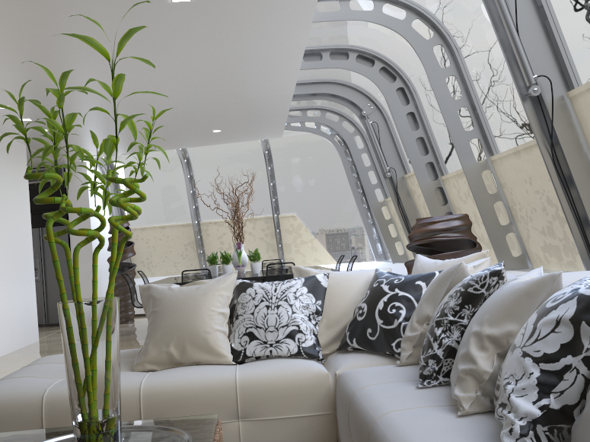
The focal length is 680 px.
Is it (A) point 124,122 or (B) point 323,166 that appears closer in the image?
(A) point 124,122

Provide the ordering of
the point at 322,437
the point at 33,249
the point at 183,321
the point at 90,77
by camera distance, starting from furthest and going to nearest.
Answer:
the point at 33,249
the point at 90,77
the point at 183,321
the point at 322,437

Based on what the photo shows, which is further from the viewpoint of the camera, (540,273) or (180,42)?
(180,42)

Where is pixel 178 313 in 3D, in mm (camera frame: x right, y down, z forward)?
(-627, 500, 3611)

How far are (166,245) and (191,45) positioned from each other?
763 cm

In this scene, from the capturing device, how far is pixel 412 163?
7.50m

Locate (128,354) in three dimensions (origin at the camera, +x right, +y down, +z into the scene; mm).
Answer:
(-1034, 831, 4152)

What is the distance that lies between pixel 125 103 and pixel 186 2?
10.3ft

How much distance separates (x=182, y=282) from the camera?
7.92 m

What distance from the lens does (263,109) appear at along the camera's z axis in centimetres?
876

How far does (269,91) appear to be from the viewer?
25.7ft

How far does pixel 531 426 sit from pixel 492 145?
4511mm

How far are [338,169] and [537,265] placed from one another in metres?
6.72

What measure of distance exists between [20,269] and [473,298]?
8105mm

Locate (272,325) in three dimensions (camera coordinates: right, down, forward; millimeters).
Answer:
(-117, 556, 3559)

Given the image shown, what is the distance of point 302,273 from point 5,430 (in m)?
1.76

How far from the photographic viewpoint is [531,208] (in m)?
5.49

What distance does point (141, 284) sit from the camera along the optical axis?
1285cm

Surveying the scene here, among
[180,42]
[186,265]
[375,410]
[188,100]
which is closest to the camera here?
[375,410]

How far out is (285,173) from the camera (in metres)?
12.4

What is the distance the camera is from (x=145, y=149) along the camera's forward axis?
87.1 inches

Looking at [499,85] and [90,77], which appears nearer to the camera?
[499,85]

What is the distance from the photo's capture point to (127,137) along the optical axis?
392 inches
